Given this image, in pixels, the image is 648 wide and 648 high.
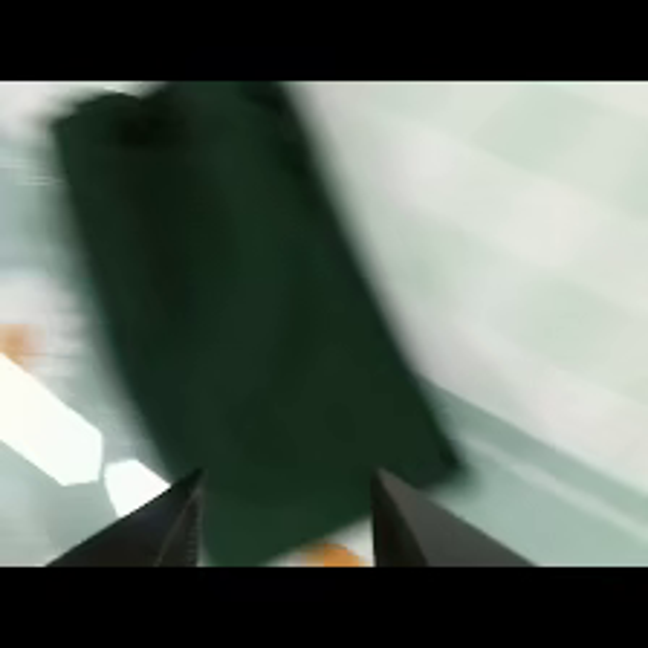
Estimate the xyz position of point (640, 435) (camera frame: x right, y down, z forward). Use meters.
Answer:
(0.179, 0.038, 0.332)

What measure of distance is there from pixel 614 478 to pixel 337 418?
14.9 cm

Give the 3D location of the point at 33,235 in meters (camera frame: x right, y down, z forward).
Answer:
(-0.181, -0.091, 0.485)

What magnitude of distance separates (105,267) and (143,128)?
9.6 centimetres

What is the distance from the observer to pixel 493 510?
0.368 m

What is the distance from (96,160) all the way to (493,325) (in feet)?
0.918

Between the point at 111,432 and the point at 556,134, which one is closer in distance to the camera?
the point at 556,134

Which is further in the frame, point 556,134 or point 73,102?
point 73,102

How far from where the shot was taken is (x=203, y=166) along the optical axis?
1.345ft

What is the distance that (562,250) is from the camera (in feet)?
1.089

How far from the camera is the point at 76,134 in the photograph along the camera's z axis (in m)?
0.452

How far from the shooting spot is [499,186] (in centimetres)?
34.0

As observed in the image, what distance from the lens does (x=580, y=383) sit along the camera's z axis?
1.114 ft

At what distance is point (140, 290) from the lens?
0.445 meters

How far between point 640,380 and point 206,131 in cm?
28.0

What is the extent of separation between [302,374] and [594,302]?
163 millimetres

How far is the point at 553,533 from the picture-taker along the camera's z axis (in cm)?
35.7

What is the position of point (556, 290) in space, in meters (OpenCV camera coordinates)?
(0.140, -0.035, 0.337)

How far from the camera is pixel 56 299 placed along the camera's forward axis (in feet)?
1.588

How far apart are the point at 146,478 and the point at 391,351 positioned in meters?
0.205

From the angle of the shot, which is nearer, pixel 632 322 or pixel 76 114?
pixel 632 322
